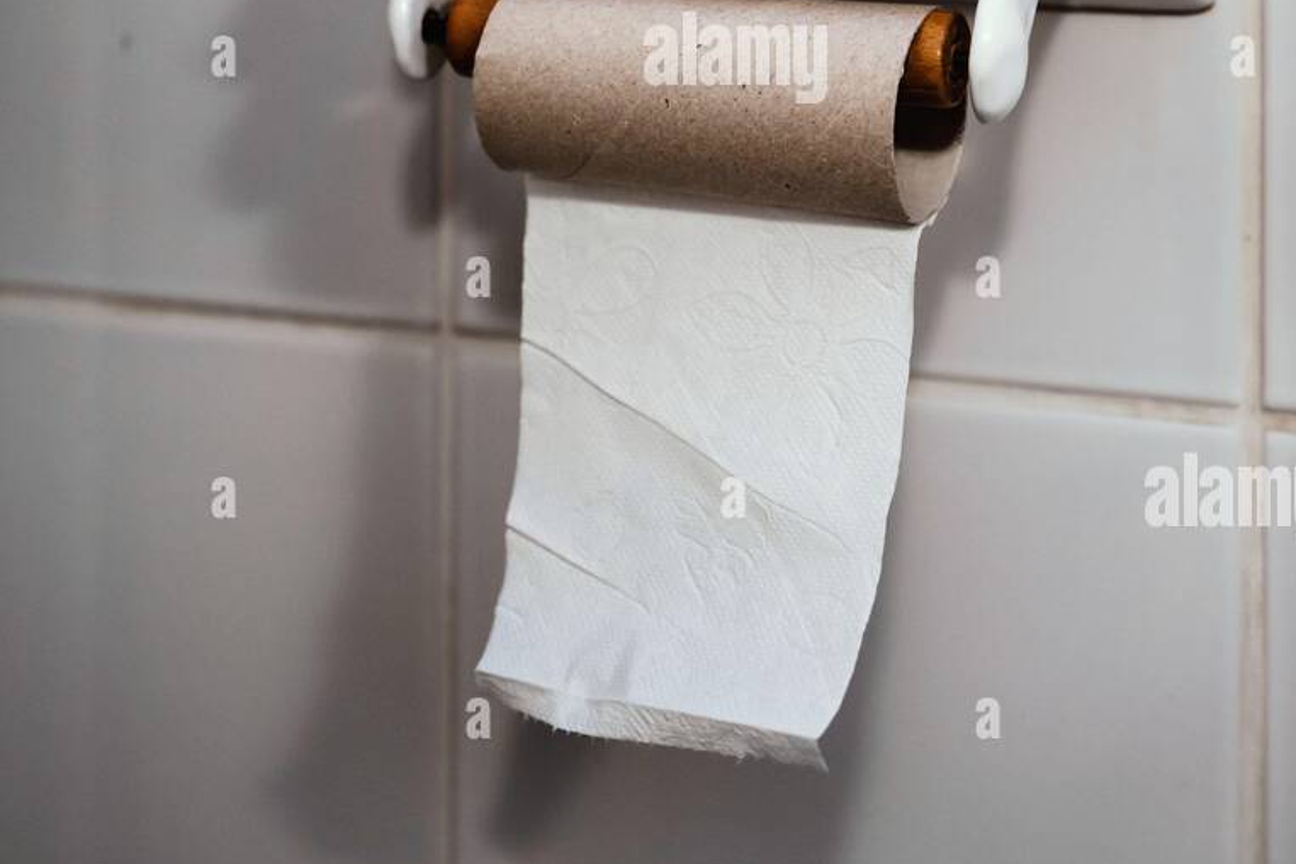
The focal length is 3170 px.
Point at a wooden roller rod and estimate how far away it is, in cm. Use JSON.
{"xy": [914, 82], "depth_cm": 60.9}
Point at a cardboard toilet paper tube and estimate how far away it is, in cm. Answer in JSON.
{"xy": [715, 100], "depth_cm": 61.6}
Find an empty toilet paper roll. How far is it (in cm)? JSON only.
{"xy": [702, 350], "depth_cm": 65.5}
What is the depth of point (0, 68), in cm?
78.6
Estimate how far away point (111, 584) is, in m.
0.790
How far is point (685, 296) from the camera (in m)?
0.657
